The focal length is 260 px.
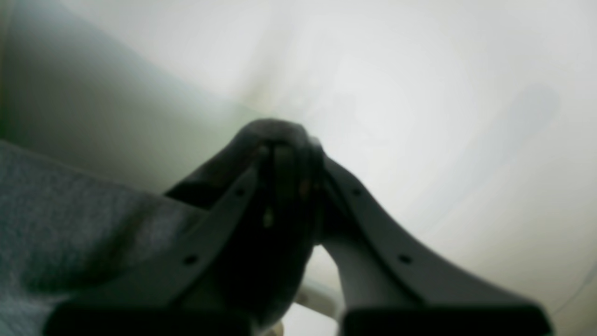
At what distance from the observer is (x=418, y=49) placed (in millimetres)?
379

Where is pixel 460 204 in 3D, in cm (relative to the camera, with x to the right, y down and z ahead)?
(32.6, 7.3, 51.4)

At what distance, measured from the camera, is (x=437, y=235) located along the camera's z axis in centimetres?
56.1

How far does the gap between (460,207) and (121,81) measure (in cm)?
68.9

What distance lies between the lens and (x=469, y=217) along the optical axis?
53.0 centimetres

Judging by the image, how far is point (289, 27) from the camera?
37.7cm

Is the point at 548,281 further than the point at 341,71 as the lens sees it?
Yes

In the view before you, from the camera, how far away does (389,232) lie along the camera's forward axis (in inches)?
2.67

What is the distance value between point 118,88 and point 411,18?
1.633 feet

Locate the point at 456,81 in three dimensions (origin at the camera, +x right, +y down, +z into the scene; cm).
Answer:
(24.5, -13.5, 39.6)

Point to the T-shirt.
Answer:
[70, 215]

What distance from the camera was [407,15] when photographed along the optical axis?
0.357 metres

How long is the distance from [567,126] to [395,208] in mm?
311

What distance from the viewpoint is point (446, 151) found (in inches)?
17.88

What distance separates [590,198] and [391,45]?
1.655 feet

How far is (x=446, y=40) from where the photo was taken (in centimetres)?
37.0

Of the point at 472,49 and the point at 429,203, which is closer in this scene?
the point at 472,49
